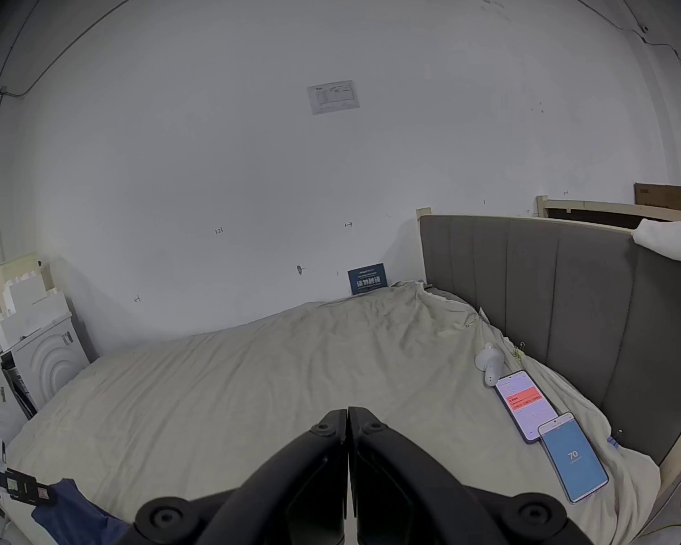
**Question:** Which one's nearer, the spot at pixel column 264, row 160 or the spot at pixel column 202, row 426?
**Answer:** The spot at pixel column 202, row 426.

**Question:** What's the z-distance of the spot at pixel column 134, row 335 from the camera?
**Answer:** 120.9 cm.

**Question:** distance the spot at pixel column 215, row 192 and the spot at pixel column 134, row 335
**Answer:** 98.2 cm.

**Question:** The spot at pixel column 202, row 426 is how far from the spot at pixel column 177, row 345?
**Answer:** 73.9 cm.

